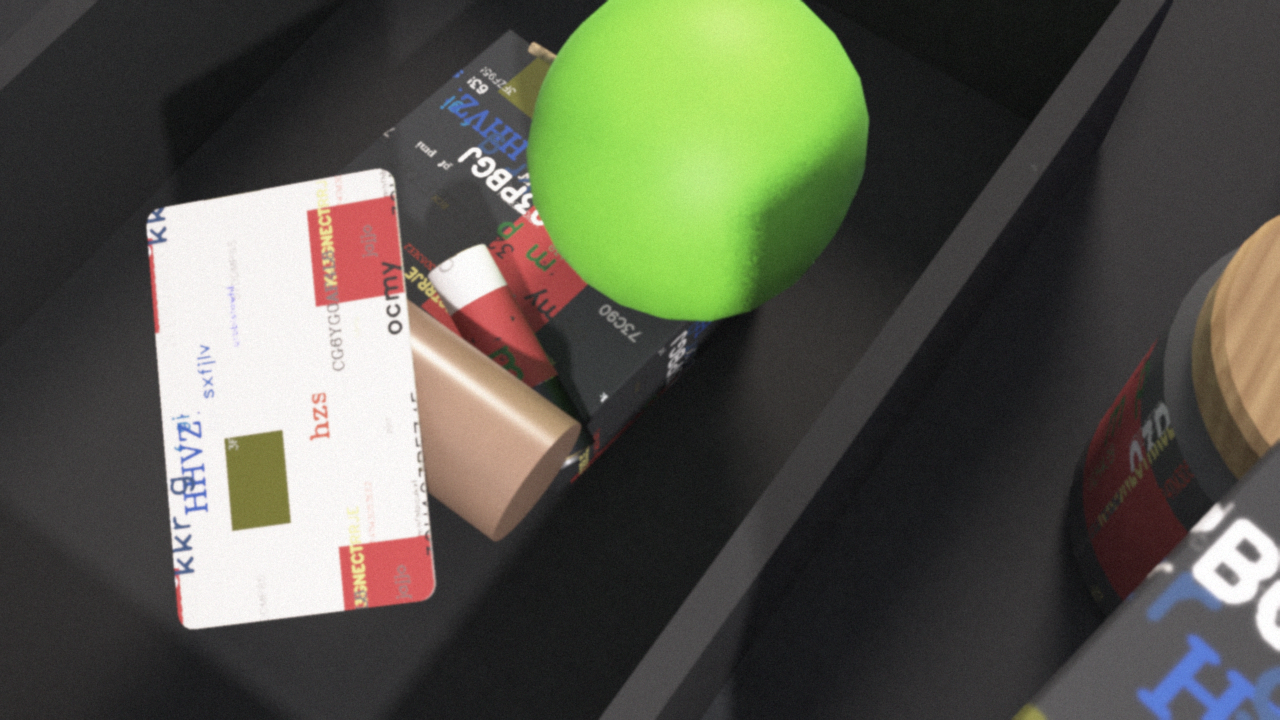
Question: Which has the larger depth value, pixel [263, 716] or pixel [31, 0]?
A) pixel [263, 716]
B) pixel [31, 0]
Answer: B

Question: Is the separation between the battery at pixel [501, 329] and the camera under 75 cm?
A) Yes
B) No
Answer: A

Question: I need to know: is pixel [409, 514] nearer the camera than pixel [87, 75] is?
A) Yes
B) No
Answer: A

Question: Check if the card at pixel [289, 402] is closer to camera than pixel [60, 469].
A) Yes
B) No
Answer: A

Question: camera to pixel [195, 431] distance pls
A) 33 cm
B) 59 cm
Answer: A

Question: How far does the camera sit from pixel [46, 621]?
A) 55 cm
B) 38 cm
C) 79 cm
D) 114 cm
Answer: B

